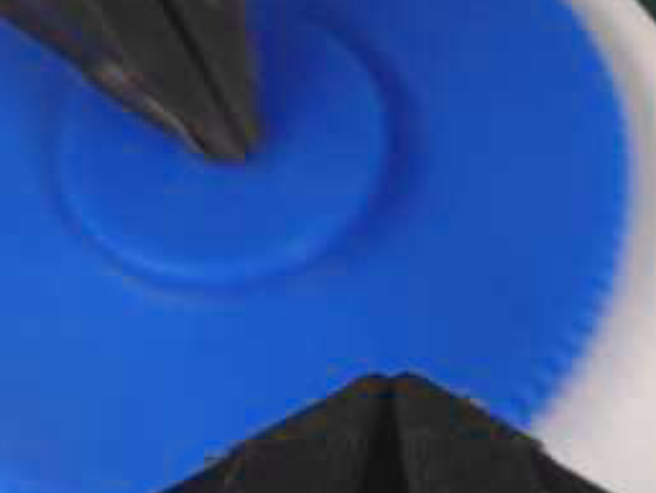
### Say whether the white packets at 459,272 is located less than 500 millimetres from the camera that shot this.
Not in this picture

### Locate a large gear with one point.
435,231

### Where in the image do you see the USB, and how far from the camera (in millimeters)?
Not in view

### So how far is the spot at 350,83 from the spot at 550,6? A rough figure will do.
43 millimetres

